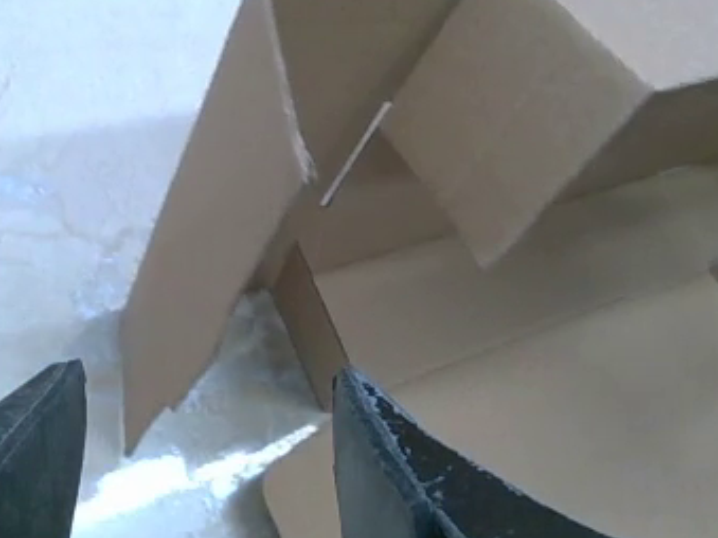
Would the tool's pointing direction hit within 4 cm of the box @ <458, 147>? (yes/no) no
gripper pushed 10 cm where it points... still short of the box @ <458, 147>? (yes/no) no
